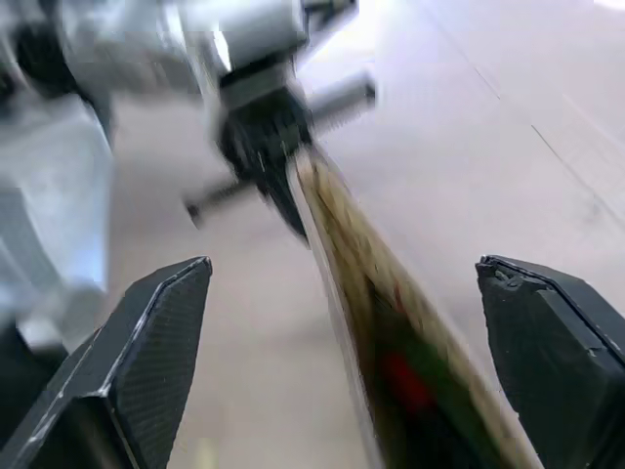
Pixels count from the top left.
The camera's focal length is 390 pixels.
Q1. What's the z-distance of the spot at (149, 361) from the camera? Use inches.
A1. I'd say 2.6 in.

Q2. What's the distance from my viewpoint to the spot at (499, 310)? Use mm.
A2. That's 90 mm.

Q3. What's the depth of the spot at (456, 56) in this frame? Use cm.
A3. Roughly 44.1 cm from the viewpoint.

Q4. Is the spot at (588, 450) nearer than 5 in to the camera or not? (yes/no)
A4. yes

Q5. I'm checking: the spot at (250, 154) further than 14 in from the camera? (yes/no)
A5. no

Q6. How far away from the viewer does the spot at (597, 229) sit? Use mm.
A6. Somewhere near 295 mm.

